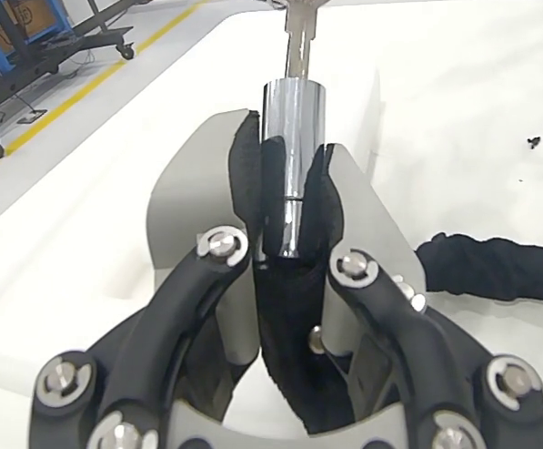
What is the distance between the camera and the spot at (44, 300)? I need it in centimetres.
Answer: About 25.3 centimetres
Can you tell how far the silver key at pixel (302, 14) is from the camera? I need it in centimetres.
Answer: About 12.8 centimetres
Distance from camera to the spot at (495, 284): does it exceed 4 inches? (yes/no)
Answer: Yes
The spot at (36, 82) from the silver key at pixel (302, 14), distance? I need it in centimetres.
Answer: About 286.9 centimetres
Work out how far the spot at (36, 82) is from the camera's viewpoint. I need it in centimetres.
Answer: About 251.0 centimetres
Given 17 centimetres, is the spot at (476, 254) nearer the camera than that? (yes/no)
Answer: No
